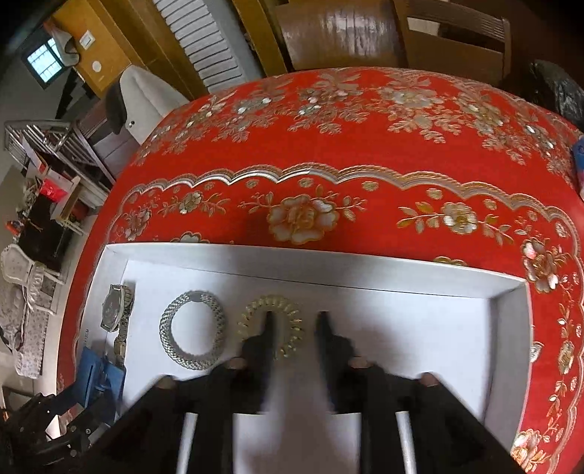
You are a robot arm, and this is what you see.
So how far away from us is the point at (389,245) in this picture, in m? about 0.140 meters
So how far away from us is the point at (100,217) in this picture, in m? about 0.290 meters
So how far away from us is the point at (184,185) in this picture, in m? about 0.234 meters
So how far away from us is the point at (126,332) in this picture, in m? about 0.159 meters
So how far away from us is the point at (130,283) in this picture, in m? about 0.186 meters
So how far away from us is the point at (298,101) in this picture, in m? about 0.259 meters
